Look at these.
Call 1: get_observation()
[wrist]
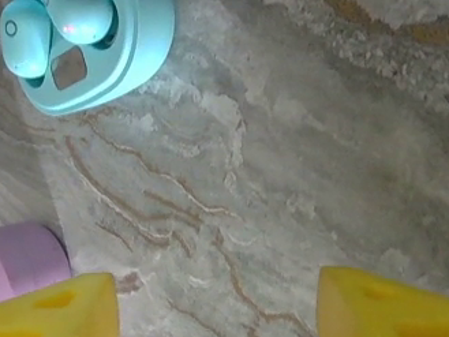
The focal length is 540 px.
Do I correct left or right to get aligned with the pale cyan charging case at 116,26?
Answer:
Left
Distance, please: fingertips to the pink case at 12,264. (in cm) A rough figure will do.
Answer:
~10 cm
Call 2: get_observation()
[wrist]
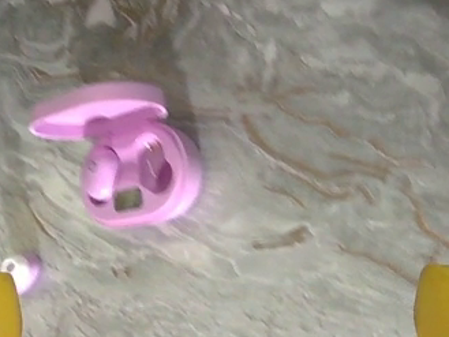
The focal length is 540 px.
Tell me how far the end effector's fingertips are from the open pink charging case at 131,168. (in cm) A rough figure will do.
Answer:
~13 cm
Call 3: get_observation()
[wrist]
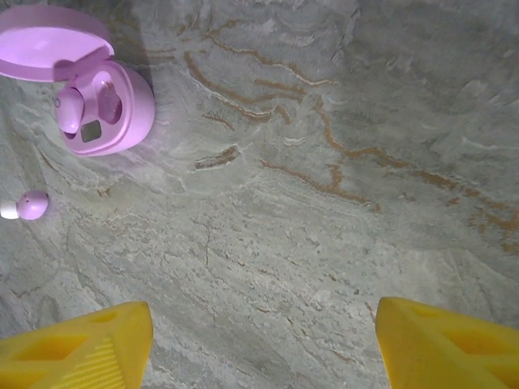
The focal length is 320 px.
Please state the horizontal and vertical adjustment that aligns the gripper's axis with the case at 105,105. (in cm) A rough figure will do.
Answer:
7 cm to the left, 5 cm up
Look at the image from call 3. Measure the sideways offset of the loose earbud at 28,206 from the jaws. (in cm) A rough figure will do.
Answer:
15 cm to the left
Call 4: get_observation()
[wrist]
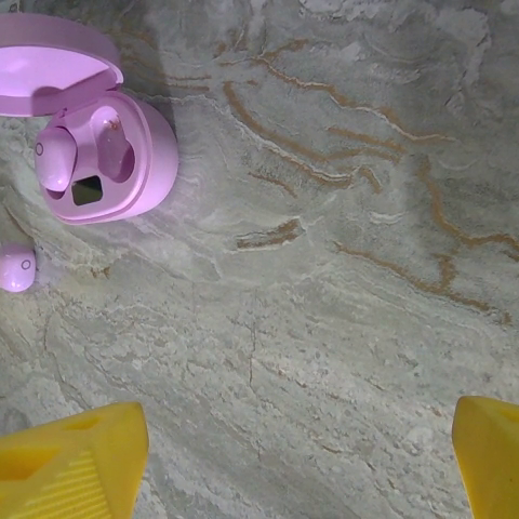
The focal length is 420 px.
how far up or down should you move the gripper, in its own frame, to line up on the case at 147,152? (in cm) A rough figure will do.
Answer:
5 cm up
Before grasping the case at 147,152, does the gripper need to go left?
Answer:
Yes
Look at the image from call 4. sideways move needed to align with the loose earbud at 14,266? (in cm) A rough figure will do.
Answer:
12 cm to the left
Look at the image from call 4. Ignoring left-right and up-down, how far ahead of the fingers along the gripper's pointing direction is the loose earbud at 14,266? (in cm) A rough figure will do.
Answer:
~9 cm
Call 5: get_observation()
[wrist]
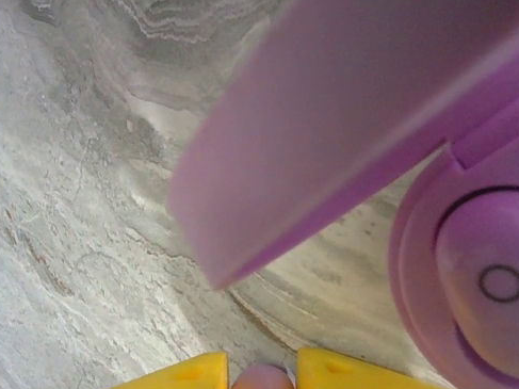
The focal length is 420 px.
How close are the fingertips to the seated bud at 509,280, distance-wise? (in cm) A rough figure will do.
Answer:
~6 cm
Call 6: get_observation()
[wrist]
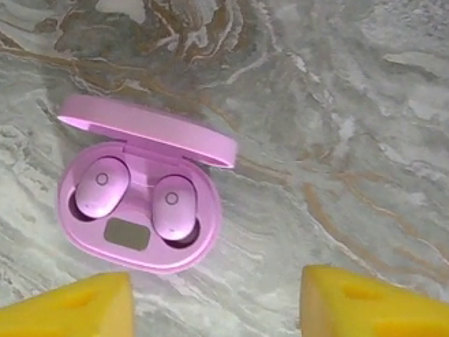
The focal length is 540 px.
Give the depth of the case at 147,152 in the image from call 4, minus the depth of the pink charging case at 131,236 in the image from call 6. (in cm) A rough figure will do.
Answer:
-5 cm
